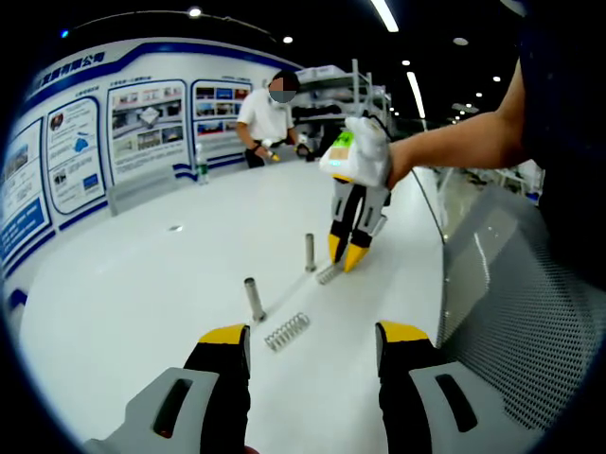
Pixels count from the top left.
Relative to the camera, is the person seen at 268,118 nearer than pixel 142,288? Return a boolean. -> false
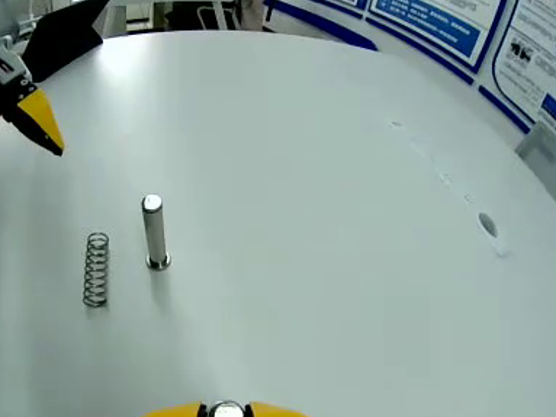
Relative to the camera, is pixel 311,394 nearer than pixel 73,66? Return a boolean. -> true
